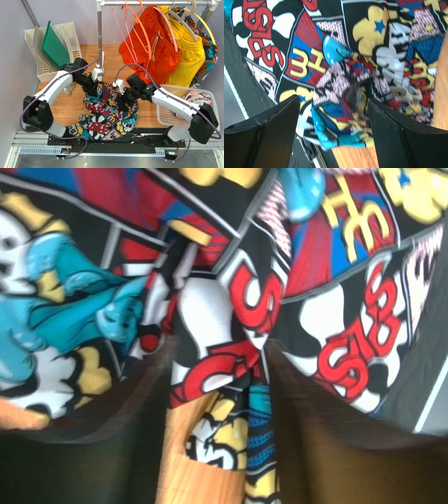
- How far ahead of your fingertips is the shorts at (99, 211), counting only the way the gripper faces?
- 106 mm
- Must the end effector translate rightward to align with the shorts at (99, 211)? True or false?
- False
